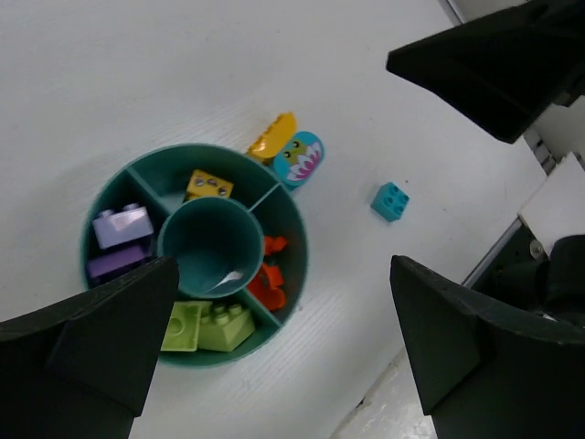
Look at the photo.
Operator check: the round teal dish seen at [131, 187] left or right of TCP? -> left
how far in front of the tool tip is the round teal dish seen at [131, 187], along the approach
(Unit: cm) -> ~9 centimetres
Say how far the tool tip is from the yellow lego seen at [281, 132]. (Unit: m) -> ~0.22 metres
